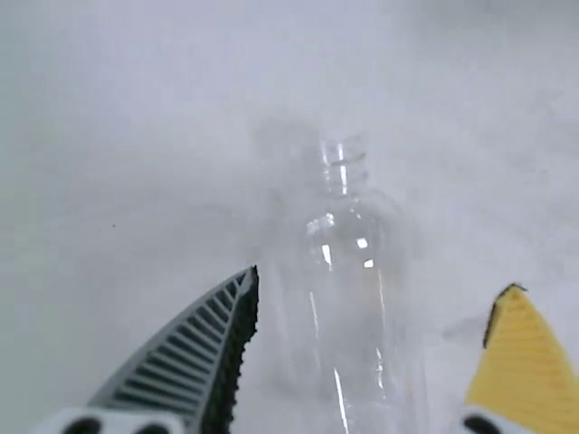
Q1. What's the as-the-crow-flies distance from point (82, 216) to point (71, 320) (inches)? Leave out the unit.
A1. 1.8

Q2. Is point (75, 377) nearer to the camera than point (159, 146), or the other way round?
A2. point (159, 146)

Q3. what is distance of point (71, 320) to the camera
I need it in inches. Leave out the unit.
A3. 6.6

